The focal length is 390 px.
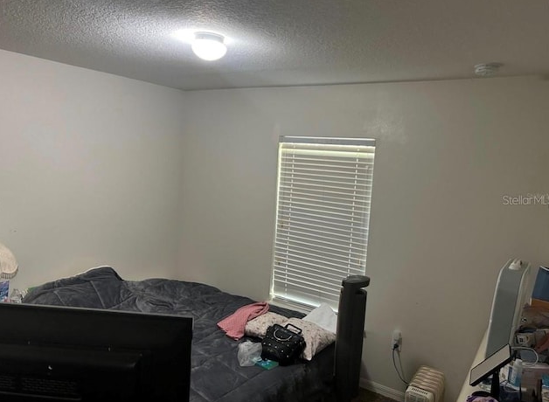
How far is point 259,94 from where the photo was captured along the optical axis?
140 inches

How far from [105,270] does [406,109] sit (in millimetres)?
2726

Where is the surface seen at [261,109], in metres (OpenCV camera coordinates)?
(-0.11, -0.82, 3.55)

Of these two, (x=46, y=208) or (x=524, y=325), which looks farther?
(x=46, y=208)

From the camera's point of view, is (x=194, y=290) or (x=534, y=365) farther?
(x=194, y=290)

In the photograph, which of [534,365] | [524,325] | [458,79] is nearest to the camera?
[534,365]

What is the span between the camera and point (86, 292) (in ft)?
9.87

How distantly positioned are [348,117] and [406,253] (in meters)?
1.13

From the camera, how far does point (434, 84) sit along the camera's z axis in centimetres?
272

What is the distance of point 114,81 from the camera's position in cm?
342

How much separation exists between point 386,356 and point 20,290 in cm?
279

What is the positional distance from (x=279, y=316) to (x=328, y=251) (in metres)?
0.70

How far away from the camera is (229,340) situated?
9.10 ft

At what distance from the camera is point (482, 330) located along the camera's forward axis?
8.64 feet

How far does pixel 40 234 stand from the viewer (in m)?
3.03

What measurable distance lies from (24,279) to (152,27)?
218cm

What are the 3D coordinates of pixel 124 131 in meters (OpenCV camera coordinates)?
(-1.36, -0.63, 3.57)

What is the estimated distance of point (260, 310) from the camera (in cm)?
306

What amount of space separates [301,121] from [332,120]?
0.29 meters

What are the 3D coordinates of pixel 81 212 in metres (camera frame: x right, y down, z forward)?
(-1.61, 0.10, 3.30)

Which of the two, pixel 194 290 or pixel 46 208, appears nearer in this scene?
pixel 46 208

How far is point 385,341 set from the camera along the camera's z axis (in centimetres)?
303

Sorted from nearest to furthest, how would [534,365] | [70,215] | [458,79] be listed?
[534,365]
[458,79]
[70,215]
